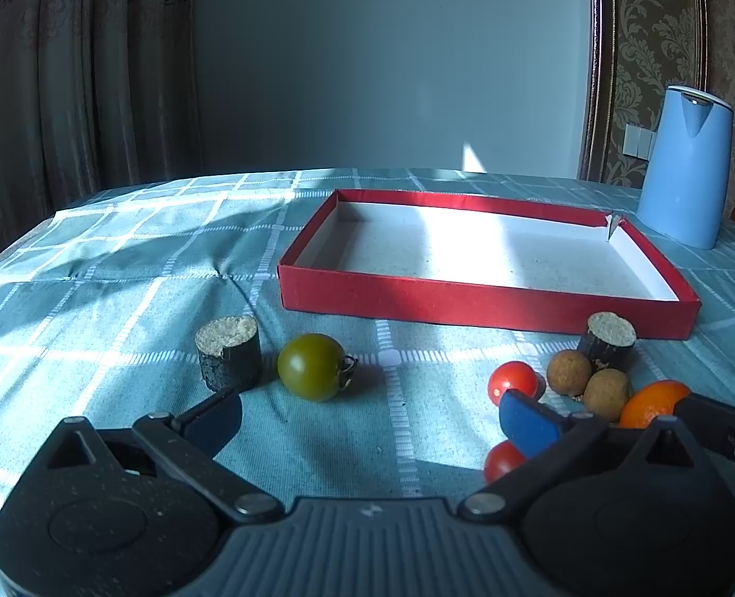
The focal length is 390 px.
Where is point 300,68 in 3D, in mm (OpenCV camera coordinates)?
(-202, -692, 1022)

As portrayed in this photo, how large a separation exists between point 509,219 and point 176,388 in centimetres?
34.2

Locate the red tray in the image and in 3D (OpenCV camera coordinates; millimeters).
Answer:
(487, 303), at (75, 3, 237)

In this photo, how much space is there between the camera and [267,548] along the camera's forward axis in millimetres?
49

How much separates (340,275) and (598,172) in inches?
39.04

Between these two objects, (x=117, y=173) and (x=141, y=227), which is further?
(x=117, y=173)

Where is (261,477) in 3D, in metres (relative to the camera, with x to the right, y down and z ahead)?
(-0.046, 0.076, 0.150)

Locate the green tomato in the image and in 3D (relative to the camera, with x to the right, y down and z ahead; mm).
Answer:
[312,367], at (-26, 32, 181)

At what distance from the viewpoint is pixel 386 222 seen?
40.0 centimetres

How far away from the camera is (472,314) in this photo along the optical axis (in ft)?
0.798

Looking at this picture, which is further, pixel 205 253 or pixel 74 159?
pixel 74 159

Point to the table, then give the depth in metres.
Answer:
(120, 258), 0.330 metres

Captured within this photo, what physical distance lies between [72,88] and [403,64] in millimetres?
877

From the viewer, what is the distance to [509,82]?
937 millimetres

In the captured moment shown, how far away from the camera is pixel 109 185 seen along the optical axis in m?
0.833

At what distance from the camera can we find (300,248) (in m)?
0.293

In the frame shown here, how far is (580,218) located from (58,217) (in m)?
0.704

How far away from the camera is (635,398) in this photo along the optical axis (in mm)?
150

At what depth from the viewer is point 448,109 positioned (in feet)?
3.339

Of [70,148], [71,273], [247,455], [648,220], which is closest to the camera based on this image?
[247,455]
